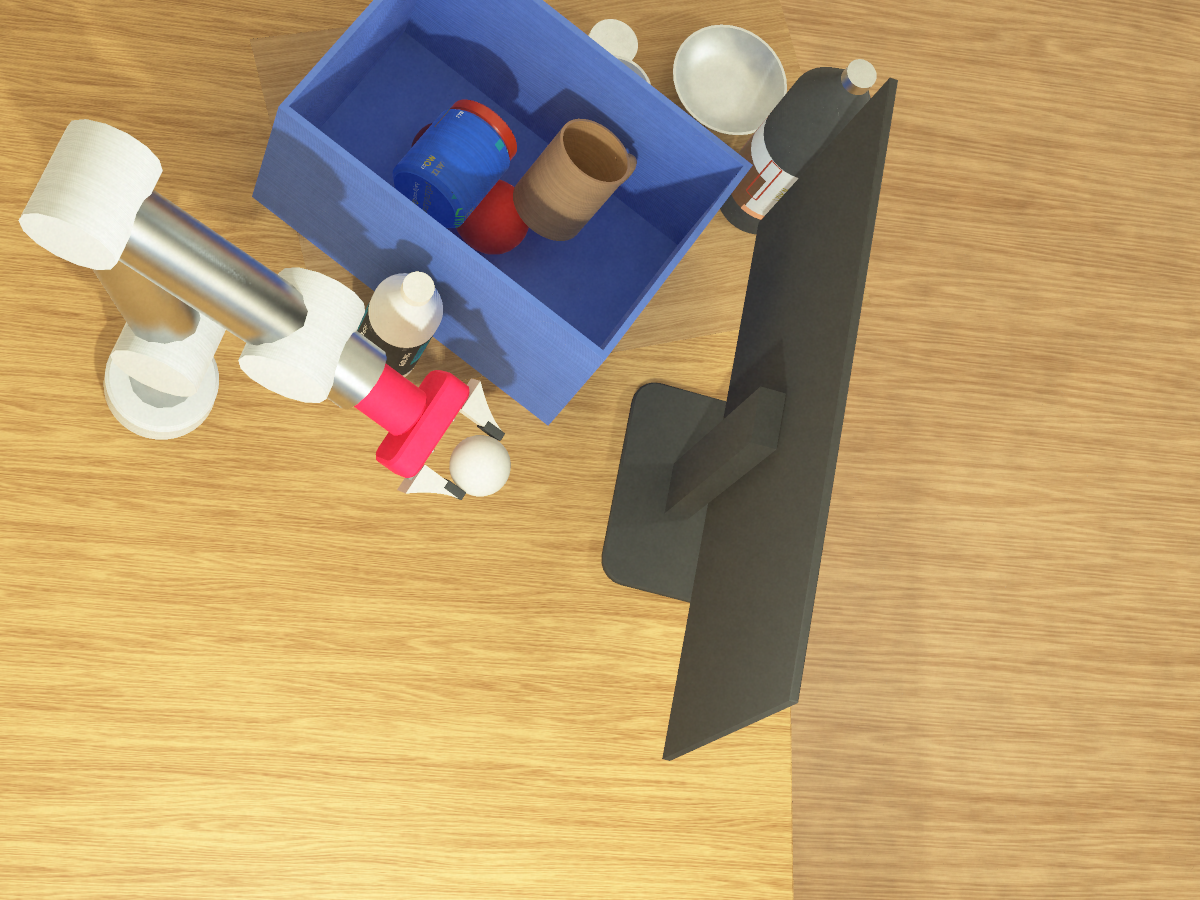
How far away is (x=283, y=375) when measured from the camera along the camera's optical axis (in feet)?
6.09

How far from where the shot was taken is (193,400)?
2068 mm

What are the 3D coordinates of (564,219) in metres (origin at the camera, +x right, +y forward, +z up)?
(-0.035, 2.139, 0.230)

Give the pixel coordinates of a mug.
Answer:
(572, 179)

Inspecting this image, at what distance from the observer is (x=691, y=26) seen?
93.11 inches

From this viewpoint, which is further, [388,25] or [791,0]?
[791,0]

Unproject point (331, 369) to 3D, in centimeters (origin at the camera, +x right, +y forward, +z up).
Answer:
(-23.3, 185.9, 7.0)

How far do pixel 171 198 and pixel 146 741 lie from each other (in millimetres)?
546

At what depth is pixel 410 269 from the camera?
6.849 feet

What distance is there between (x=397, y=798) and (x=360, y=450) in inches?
13.62

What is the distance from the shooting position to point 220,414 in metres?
2.11

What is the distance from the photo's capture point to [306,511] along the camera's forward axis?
2104mm

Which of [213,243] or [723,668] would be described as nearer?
[213,243]

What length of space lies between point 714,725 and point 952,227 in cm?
143.1

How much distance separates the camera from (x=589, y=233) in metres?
2.26

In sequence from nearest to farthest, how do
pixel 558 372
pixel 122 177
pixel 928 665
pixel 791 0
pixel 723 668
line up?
pixel 122 177 < pixel 723 668 < pixel 558 372 < pixel 928 665 < pixel 791 0

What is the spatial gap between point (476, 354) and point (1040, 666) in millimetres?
1193

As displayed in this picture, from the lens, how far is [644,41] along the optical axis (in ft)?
7.69
